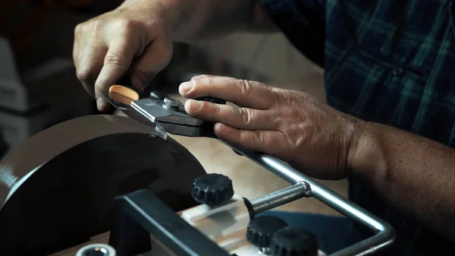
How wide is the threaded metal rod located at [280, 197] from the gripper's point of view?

1.3cm

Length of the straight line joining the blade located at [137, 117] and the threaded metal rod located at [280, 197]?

17.8cm

